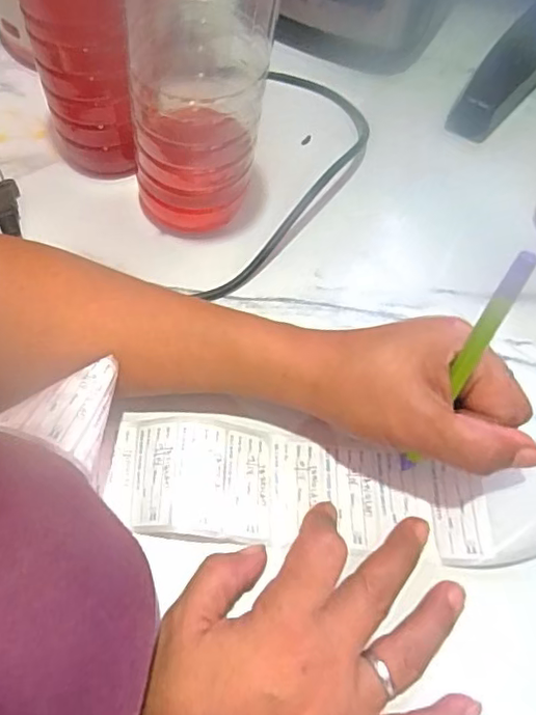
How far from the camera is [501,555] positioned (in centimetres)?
32.5

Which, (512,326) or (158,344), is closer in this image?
(158,344)

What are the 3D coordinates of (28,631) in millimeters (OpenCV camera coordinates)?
(-79, 85, 200)

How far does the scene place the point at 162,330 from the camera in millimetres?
298

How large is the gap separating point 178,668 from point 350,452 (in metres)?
0.137

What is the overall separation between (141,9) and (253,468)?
0.819 feet

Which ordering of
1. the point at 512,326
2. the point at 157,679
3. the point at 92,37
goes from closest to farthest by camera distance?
the point at 157,679 < the point at 92,37 < the point at 512,326

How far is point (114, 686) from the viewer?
0.224 meters

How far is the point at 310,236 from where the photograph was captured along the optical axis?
0.397 m

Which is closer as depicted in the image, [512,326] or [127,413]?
[127,413]

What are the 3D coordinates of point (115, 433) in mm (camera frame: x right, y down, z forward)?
(-87, 39, 333)

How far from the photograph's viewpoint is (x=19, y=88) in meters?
0.425

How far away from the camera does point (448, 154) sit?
1.428ft

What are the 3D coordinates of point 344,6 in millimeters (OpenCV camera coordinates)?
(60, -279, 435)

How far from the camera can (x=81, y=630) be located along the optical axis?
0.698 ft

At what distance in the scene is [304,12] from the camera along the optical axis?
438mm

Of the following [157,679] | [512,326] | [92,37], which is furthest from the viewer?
[512,326]

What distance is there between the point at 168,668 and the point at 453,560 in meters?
0.146

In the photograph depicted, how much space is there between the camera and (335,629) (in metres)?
0.281

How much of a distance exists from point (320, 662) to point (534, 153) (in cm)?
36.7

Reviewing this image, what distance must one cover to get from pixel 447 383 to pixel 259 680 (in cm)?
14.2

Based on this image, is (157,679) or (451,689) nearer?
(157,679)

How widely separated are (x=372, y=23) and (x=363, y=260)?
8.25 inches
